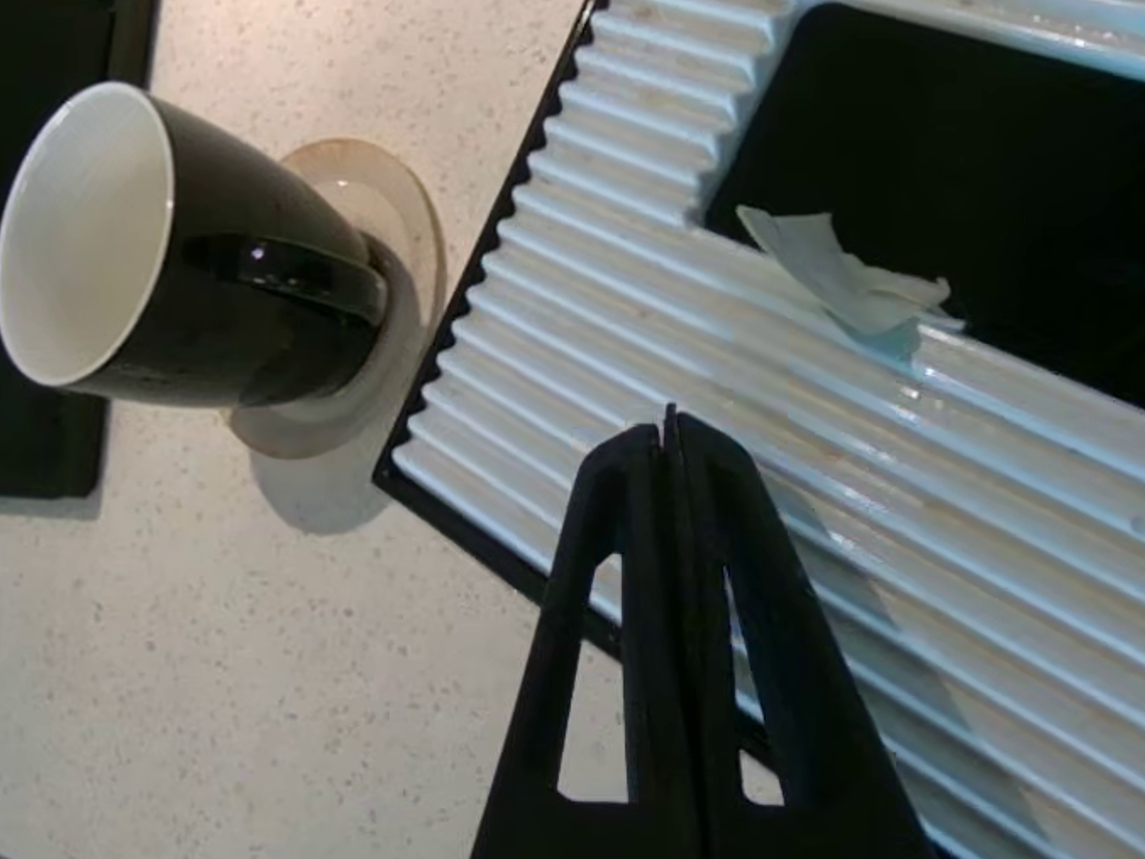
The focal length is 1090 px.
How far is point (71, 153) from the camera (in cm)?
33.5
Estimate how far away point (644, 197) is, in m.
0.140
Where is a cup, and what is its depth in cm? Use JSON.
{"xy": [190, 293], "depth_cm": 30.3}
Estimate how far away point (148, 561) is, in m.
0.446
